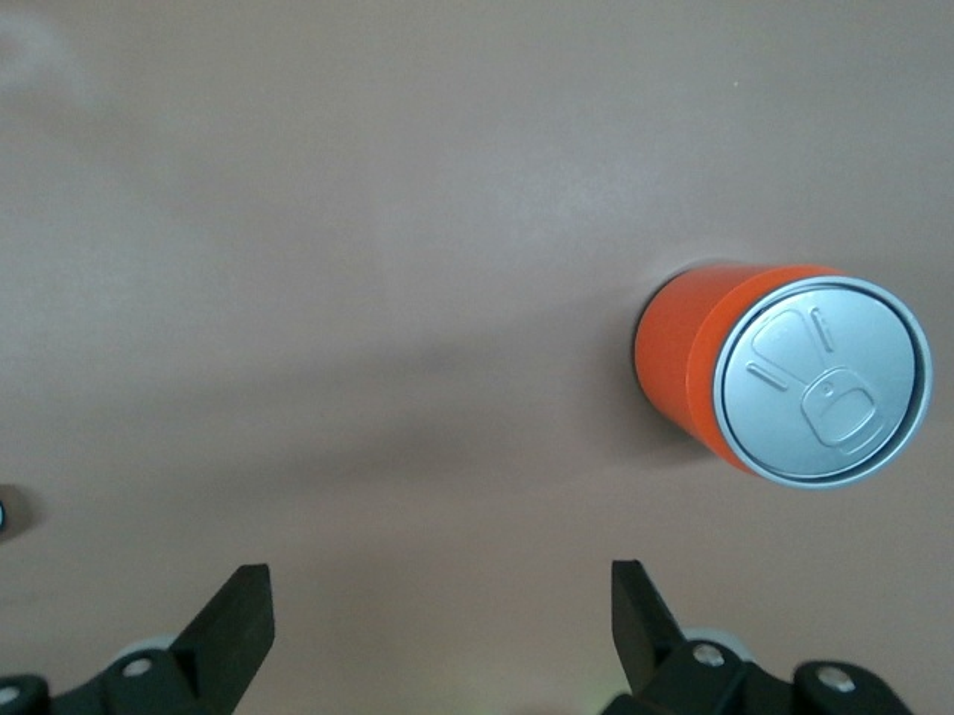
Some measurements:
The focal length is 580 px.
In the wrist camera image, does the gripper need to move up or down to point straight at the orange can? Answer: up
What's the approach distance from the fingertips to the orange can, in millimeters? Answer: 272 millimetres
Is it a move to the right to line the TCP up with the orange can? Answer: yes
